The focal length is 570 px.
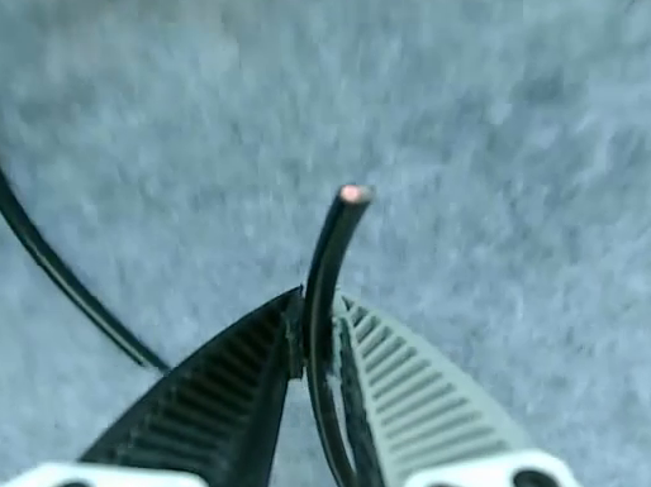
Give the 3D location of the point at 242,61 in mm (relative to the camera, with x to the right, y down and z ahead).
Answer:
(-21, -45, 141)

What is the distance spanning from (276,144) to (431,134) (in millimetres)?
40

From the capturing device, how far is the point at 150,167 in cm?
15.1

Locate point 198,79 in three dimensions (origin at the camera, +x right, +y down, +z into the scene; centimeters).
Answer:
(-3.2, -4.1, 14.4)

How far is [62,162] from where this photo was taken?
15.2 centimetres

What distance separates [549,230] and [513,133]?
0.091 ft

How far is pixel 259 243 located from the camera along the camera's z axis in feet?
0.508

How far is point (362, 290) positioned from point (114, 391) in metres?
0.079

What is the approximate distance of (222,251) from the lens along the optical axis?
0.512ft

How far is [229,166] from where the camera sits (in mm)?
149

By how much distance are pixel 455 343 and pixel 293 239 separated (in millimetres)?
54

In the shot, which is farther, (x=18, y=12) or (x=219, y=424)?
(x=18, y=12)

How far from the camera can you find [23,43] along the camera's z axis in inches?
5.67

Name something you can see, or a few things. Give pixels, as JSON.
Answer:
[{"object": "black cable", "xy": [322, 256]}]

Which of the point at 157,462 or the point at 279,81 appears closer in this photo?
the point at 157,462

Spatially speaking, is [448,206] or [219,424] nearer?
[219,424]

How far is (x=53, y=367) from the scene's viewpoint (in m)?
0.169

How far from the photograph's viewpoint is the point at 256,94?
0.471 feet
